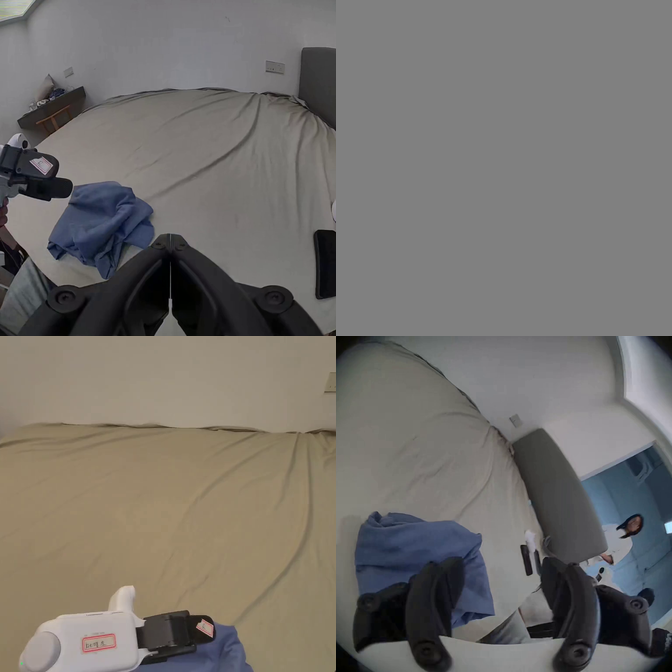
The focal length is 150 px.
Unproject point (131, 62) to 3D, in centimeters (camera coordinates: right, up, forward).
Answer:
(-35.0, 102.0, 121.8)

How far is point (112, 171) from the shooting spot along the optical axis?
0.455 metres

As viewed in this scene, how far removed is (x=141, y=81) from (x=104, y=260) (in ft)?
4.979

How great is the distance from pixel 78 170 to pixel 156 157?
0.295 meters

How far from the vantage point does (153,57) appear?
115.0 cm

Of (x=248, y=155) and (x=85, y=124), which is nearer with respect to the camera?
(x=248, y=155)

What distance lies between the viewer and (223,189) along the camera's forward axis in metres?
0.341

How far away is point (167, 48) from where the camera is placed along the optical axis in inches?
42.08

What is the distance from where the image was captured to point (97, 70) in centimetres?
133.2

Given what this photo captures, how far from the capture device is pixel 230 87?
114.6cm

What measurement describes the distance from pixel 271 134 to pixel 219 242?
50.0cm

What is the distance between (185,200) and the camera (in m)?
0.335

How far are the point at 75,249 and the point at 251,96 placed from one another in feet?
4.319

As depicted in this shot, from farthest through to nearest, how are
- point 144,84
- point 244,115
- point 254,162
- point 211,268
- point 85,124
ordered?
point 144,84 → point 85,124 → point 244,115 → point 254,162 → point 211,268

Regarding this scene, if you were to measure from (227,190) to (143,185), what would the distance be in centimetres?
21.0

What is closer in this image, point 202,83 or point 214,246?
point 214,246

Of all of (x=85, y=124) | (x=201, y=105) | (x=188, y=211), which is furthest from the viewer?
(x=85, y=124)

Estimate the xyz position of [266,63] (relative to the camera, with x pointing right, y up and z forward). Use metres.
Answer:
(0.817, 0.886, 0.889)

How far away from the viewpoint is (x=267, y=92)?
1038mm

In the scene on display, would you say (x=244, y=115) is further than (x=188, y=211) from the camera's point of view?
Yes

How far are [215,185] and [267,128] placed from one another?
0.420 metres

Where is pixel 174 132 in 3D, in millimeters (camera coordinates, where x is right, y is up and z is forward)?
(27, 139, 592)

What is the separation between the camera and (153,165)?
447mm
